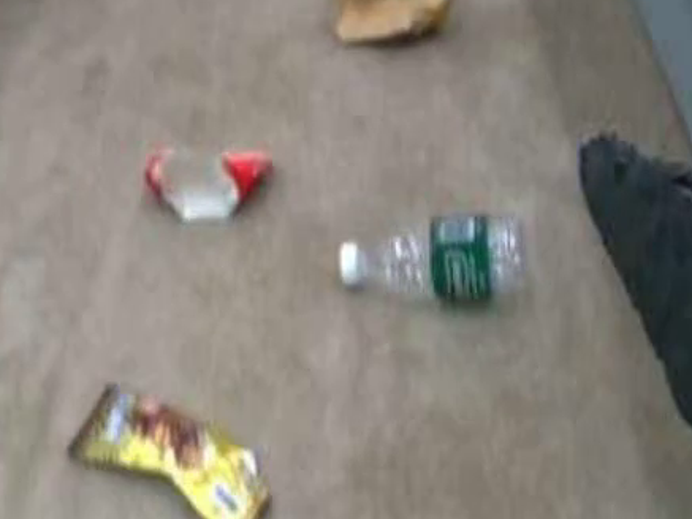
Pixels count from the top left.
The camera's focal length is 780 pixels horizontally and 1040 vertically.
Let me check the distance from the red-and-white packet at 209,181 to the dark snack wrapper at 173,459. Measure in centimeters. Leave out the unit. 29.7
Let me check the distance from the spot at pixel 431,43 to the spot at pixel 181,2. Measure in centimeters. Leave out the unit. 43.9
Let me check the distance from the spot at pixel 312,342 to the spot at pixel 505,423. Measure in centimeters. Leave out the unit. 19.0
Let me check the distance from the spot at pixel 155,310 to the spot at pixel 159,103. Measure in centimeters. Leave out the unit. 33.2
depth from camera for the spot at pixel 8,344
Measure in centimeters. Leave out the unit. 82.4
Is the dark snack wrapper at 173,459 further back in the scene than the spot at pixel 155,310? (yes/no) No
